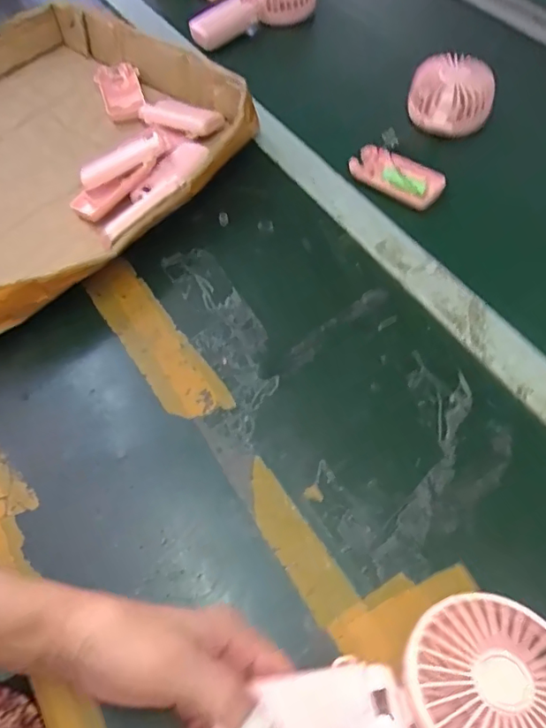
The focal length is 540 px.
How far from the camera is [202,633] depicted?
0.865ft

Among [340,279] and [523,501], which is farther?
[340,279]

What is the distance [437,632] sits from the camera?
0.275 metres

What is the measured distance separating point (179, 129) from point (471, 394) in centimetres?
43.2

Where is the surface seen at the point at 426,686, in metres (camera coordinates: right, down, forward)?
(0.074, 0.156, 0.257)

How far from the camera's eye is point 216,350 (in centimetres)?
47.2

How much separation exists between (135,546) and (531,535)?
276mm

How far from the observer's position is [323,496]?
393 millimetres

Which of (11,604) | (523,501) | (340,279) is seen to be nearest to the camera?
(11,604)

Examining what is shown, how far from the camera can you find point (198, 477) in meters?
0.401

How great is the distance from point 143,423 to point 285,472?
122 millimetres

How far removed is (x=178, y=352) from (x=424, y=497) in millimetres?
230

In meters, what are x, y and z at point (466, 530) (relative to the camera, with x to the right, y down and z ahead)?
(0.135, 0.117, 0.378)

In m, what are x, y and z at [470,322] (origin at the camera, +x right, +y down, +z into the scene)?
(0.169, -0.035, 0.470)

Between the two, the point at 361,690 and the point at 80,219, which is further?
the point at 80,219

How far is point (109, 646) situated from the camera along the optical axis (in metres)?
0.255

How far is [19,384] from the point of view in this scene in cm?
46.1

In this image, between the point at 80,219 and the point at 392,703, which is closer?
the point at 392,703

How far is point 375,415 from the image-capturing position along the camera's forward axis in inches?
16.90

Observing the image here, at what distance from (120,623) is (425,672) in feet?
0.500

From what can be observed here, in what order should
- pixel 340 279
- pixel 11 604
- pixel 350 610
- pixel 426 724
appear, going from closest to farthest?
pixel 426 724
pixel 11 604
pixel 350 610
pixel 340 279

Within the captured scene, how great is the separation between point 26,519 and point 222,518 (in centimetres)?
14.3

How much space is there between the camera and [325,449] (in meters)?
0.412
